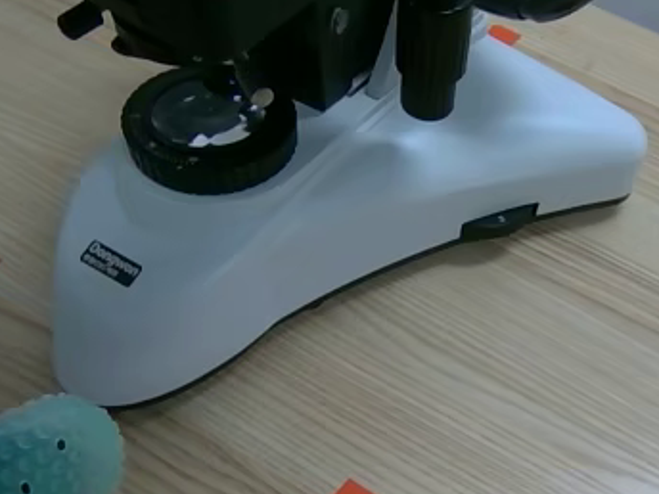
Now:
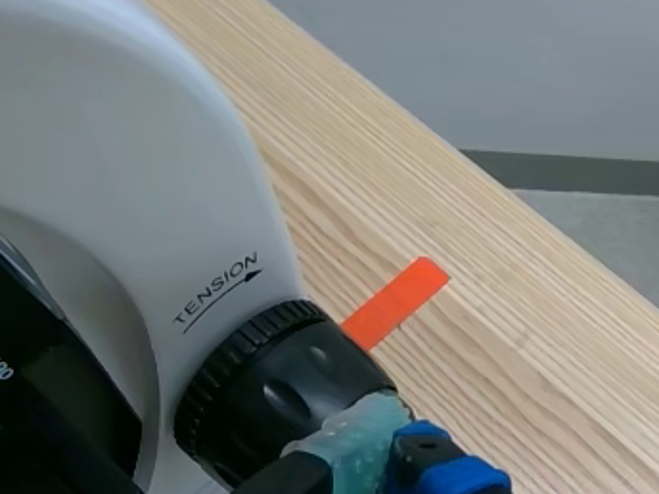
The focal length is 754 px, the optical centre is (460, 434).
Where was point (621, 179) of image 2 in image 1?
hidden
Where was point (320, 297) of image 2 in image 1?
hidden
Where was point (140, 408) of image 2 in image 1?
out of view
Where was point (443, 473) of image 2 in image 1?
on the gripper
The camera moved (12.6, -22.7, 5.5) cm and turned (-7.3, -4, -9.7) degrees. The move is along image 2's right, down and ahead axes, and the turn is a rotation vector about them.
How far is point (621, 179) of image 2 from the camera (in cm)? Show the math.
Match in image 1: hidden, so can't triangulate
Depth ≈ 133.6 cm
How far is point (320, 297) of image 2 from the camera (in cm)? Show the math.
Match in image 1: hidden, so can't triangulate
Depth ≈ 37.6 cm
